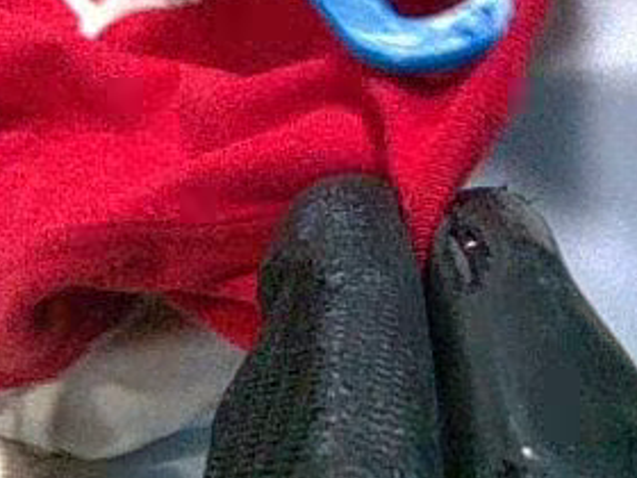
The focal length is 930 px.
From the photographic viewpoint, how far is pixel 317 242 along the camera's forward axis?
7.6 cm

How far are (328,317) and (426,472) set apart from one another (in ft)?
0.043

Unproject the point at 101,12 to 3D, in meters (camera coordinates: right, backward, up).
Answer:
(-0.053, -0.221, 0.055)

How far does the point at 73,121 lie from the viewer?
0.181 metres

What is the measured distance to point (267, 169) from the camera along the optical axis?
10.7 cm

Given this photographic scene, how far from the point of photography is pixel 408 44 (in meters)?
0.096

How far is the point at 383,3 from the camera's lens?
0.332 ft

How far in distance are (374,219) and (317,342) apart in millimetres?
17

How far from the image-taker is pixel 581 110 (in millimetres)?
289

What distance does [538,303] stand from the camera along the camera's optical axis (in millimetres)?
71

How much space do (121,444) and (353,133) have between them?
0.491 ft

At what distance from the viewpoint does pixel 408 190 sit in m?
0.088

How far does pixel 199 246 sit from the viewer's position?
0.118 metres

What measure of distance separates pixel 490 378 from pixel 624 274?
0.646 ft

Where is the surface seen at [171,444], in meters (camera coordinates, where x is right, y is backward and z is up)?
(-0.039, -0.249, -0.054)

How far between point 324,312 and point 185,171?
0.050 metres

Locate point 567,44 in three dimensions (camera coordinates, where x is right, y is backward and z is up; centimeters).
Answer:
(8.5, -30.9, 6.6)
